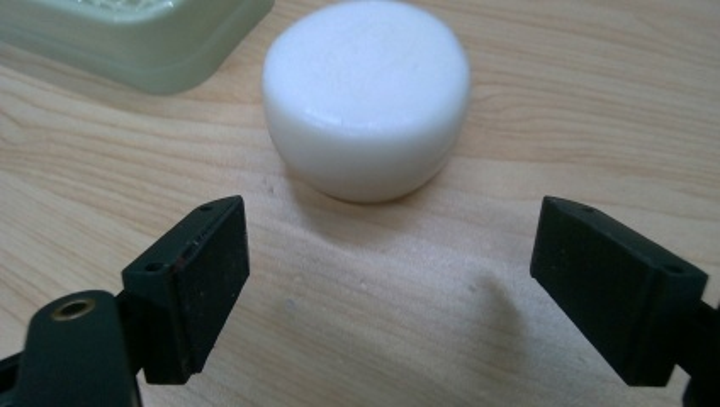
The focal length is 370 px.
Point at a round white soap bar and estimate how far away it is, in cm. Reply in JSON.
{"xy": [365, 95], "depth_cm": 10.1}
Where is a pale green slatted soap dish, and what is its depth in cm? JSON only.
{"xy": [145, 33], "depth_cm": 13.2}
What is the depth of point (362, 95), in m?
0.101
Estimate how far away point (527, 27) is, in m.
0.170
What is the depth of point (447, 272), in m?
0.115
